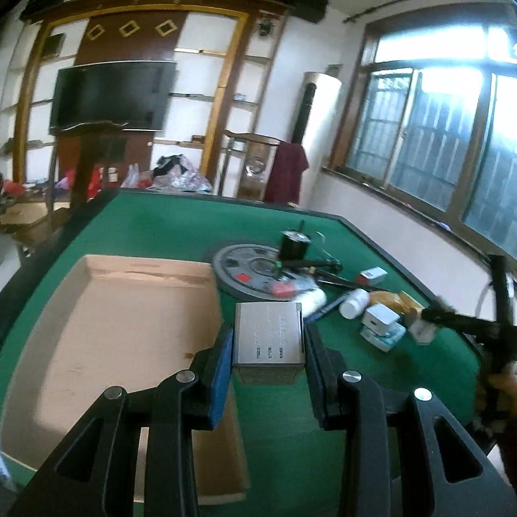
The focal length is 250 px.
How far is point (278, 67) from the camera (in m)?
1.68
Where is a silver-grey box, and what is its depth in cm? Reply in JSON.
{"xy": [268, 330], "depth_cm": 11.0}
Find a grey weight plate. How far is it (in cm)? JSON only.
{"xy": [248, 273], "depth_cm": 42.9}
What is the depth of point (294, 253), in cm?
47.4
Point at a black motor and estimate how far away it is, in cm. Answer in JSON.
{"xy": [294, 247], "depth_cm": 46.8}
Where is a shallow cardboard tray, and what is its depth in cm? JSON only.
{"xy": [105, 338], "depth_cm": 22.8}
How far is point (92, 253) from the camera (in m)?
0.36
